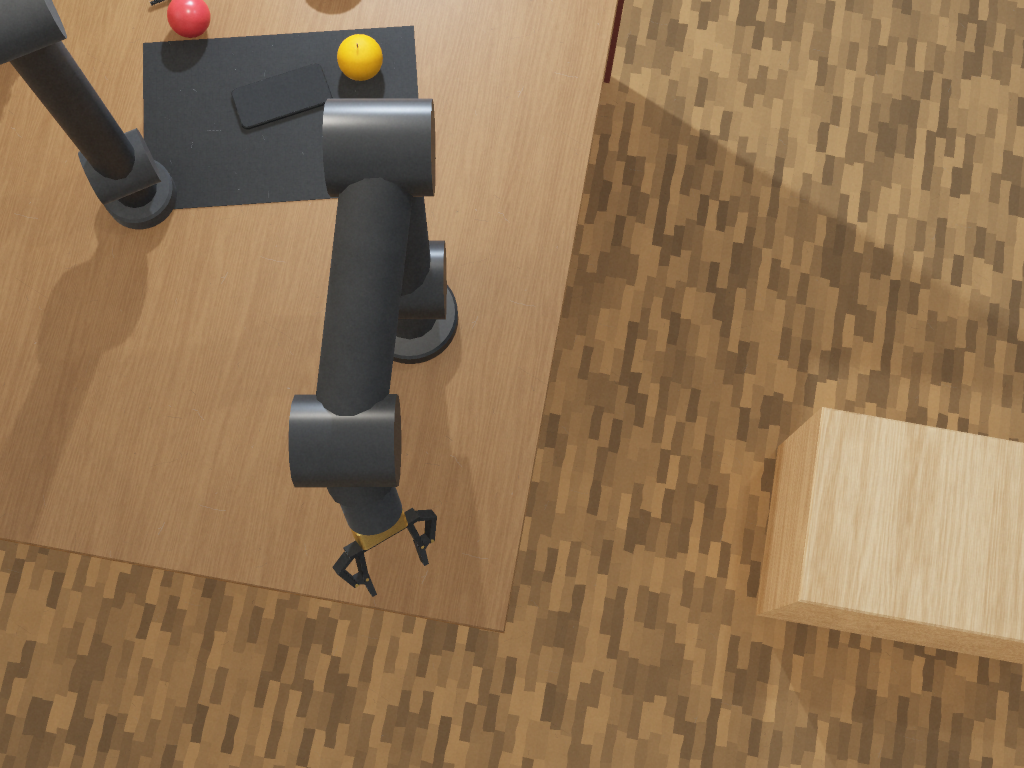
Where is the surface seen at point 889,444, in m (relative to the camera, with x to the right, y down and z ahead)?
(0.705, 0.113, 2.332)

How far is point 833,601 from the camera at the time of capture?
88.99 inches

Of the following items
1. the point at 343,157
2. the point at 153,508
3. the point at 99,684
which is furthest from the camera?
the point at 99,684

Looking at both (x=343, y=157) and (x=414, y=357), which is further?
(x=414, y=357)

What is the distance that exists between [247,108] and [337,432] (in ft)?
2.545

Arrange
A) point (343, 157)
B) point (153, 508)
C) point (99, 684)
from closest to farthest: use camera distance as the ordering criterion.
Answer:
point (343, 157) < point (153, 508) < point (99, 684)

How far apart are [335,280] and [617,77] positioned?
172.0 cm

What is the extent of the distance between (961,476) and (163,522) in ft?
4.702

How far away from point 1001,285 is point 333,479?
6.415ft

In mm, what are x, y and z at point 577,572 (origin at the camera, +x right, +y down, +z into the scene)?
(139, 401, 2657)

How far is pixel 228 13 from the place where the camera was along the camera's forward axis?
2005mm

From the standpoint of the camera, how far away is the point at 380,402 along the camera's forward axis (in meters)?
1.411

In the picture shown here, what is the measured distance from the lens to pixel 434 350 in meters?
1.838

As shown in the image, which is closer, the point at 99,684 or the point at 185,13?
the point at 185,13

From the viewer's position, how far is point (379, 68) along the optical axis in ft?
6.395

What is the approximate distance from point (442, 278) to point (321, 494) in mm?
388

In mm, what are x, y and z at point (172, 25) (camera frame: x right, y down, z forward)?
(-529, -559, 1948)

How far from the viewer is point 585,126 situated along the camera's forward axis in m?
1.963

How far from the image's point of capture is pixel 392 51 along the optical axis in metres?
1.990

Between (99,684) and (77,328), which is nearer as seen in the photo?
(77,328)

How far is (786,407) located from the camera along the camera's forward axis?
2750mm

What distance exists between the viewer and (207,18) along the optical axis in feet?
6.418

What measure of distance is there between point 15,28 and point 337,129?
1.218 feet
